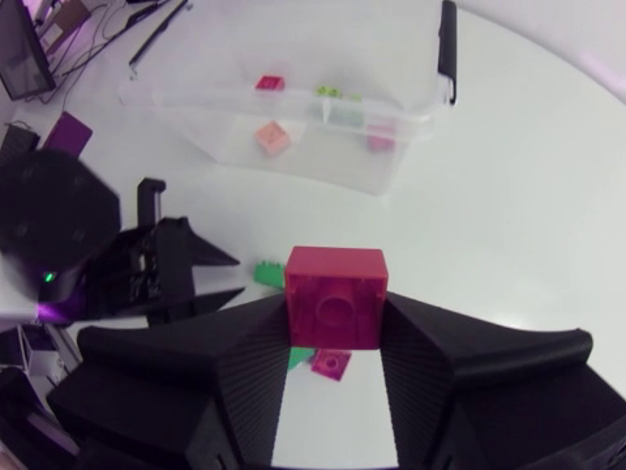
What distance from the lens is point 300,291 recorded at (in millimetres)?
92

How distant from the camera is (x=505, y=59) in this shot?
0.347 m

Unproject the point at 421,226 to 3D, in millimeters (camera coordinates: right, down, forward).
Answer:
(118, -9, 307)

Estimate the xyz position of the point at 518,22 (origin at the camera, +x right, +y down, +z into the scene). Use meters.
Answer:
(0.377, -0.397, 0.346)

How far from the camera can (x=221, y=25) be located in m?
0.289

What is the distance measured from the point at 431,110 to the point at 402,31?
0.174 metres

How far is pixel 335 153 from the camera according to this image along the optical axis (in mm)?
346

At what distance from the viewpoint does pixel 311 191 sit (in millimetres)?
339

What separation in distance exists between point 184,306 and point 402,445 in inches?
7.46

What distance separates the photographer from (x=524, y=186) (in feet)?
0.969

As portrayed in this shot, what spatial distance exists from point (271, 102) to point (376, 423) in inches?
12.21

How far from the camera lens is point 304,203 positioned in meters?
0.337

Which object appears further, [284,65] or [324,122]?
[284,65]

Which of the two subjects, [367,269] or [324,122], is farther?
[324,122]

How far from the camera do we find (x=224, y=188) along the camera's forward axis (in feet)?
1.184

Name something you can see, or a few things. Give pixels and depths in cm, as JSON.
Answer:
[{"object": "crimson brick", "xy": [337, 294], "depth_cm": 8.8}]

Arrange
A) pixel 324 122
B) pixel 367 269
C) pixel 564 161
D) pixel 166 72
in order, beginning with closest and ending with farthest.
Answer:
pixel 367 269 < pixel 324 122 < pixel 166 72 < pixel 564 161

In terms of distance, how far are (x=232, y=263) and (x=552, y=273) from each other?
360mm
